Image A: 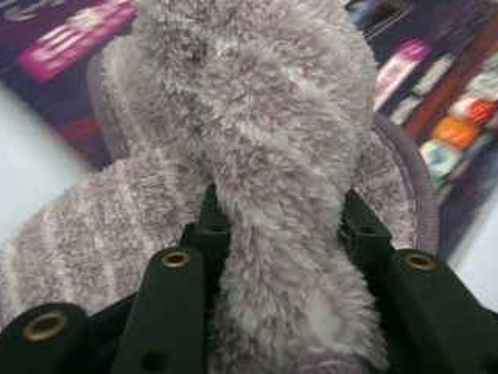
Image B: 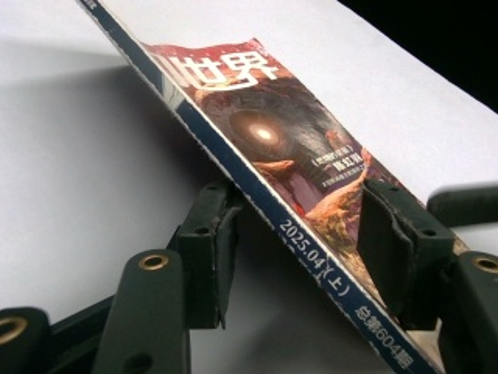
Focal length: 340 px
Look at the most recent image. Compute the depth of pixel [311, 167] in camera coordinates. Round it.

approx. 21 cm

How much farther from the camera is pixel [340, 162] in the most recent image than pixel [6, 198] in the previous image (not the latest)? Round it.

8 cm

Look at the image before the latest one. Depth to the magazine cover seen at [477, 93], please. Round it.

approx. 14 cm

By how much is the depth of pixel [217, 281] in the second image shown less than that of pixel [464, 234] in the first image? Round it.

4 cm

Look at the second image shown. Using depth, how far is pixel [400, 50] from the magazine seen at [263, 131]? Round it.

approx. 40 cm

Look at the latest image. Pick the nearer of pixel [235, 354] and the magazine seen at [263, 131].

pixel [235, 354]

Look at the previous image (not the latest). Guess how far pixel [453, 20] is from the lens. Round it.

approx. 16 cm

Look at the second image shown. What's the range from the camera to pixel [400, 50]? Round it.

approx. 50 cm

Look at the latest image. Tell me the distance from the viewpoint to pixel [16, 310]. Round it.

approx. 6 cm

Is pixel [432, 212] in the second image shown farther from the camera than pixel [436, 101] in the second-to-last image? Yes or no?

yes

